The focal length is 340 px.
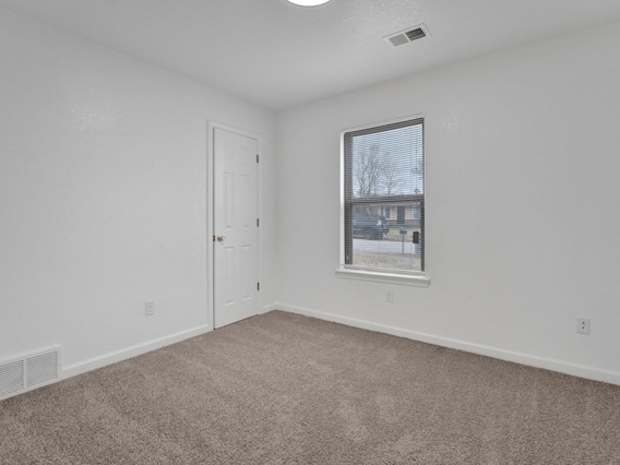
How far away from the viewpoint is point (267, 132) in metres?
4.31

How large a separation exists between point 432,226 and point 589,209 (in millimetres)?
1165

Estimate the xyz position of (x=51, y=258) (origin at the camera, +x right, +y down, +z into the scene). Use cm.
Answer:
(-189, 19, 250)

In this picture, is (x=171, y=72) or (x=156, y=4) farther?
(x=171, y=72)

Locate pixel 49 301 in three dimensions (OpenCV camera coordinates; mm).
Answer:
(-1898, 505, 2494)

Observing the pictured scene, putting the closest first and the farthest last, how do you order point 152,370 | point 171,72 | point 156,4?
point 156,4, point 152,370, point 171,72

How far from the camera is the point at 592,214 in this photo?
2.50 metres

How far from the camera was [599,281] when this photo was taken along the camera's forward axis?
2.48 m

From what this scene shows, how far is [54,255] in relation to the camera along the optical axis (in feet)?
8.25

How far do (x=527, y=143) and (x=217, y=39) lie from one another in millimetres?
2587

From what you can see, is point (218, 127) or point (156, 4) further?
point (218, 127)

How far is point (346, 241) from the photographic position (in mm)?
3921

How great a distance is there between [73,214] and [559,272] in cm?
376

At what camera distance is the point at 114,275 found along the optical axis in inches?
112

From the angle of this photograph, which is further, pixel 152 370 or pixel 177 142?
pixel 177 142

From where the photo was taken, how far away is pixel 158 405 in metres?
2.18

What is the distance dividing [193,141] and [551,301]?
3485mm

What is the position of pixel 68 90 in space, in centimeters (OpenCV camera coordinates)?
(-181, -107, 256)

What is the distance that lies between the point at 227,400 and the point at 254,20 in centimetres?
260

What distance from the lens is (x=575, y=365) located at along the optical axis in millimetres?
2567

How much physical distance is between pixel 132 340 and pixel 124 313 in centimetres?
25

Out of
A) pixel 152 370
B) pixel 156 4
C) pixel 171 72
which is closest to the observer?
pixel 156 4

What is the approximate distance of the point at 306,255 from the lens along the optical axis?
4.16 metres
